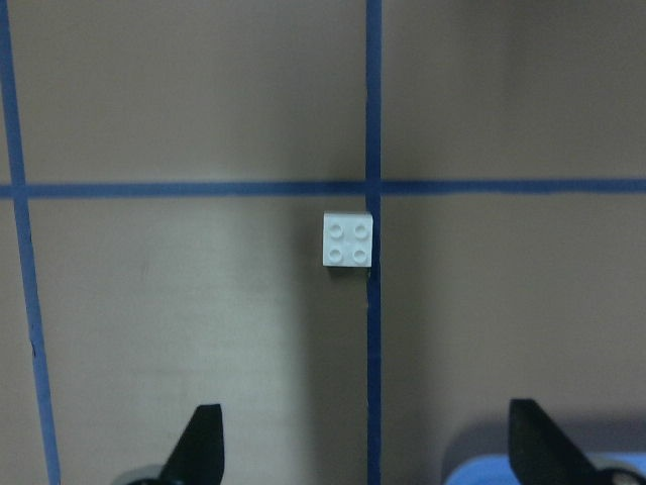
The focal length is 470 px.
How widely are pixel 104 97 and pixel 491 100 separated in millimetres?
266

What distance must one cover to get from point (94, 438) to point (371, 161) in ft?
0.977

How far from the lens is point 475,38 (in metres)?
0.311

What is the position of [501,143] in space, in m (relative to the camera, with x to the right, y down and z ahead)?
(0.120, -0.069, 0.321)

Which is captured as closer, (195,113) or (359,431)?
(195,113)

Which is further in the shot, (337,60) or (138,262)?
(138,262)

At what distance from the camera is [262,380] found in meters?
0.350

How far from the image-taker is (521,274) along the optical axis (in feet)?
1.095

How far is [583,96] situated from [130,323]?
35.7cm

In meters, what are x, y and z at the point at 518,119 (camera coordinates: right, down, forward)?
(0.131, -0.085, 0.318)

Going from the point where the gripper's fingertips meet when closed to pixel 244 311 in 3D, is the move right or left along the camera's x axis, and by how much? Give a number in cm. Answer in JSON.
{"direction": "left", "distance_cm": 7.2}

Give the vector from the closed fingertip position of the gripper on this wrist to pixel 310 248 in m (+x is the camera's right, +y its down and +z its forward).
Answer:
(-0.023, -0.055, 0.175)

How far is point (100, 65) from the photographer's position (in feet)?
1.054

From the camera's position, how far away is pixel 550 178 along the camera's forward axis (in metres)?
0.324

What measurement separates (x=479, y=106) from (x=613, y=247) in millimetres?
137

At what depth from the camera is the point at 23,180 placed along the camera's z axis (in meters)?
0.334

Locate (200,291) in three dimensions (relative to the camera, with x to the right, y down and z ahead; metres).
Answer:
(-0.091, 0.034, 0.342)

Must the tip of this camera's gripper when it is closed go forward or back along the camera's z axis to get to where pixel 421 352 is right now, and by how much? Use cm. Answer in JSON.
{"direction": "forward", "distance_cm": 18.4}

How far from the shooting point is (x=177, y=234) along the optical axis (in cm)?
33.6

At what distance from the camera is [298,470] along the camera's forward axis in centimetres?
36.1

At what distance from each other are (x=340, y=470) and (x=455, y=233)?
0.200 metres

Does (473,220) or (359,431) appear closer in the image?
(473,220)

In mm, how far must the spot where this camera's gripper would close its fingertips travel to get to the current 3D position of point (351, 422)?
209

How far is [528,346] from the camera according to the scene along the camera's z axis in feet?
1.121

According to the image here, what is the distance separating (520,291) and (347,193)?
0.142m
